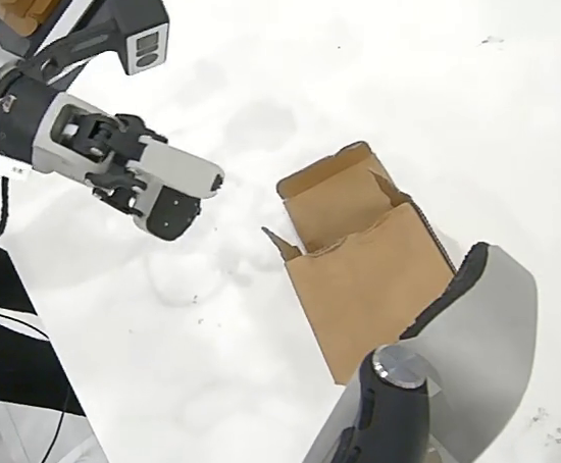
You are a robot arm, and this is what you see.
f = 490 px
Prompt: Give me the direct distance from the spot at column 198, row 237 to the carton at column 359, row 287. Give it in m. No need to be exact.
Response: 0.20 m

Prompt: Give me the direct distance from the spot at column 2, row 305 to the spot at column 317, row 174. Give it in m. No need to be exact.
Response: 0.82 m

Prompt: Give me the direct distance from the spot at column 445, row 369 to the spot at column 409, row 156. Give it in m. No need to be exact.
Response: 0.33 m

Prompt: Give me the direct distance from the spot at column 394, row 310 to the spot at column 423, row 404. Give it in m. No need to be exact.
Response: 0.21 m

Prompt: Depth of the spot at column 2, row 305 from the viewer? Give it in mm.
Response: 922 mm

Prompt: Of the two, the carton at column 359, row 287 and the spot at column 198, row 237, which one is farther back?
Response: the spot at column 198, row 237

